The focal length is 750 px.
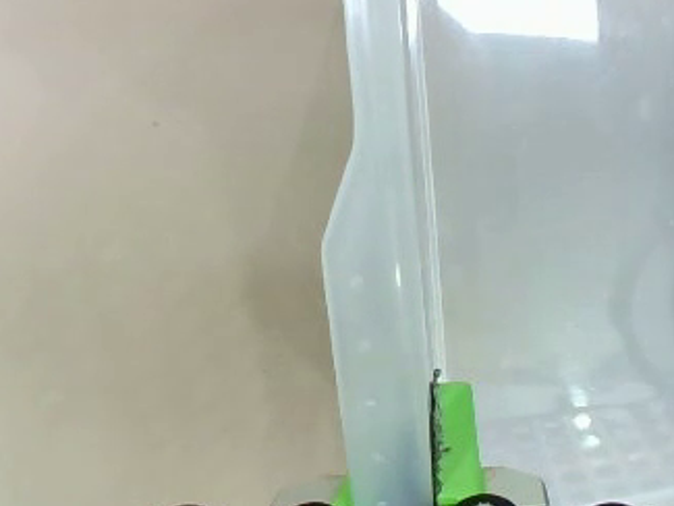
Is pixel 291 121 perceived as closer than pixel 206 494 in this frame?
Yes

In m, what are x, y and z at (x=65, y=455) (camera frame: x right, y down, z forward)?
(-0.091, 0.067, 0.235)

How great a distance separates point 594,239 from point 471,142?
43 mm

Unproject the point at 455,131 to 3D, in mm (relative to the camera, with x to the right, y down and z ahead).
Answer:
(29, -30, 183)

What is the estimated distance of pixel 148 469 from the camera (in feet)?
0.770

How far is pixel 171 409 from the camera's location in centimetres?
22.5

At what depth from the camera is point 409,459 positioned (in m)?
0.114

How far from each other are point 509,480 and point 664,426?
0.403 ft

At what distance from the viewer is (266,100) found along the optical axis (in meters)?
0.188

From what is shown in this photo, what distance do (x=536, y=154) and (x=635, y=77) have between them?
32mm

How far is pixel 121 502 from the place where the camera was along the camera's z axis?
24.2 centimetres

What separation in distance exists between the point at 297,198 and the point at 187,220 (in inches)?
1.22

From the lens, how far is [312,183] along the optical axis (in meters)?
0.196

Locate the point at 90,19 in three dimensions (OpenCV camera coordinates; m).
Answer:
(-0.065, -0.060, 0.182)

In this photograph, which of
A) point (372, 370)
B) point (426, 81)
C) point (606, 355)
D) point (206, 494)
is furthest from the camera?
point (206, 494)

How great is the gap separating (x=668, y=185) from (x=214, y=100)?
0.394ft

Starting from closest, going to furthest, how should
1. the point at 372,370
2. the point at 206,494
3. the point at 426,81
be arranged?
the point at 372,370 → the point at 426,81 → the point at 206,494

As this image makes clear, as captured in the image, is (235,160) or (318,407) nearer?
(235,160)

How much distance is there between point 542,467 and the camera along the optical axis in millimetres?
220

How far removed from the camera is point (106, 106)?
19.1 cm

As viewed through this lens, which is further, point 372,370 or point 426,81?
point 426,81

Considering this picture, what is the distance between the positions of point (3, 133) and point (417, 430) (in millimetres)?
146

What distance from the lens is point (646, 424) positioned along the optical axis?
8.45 inches
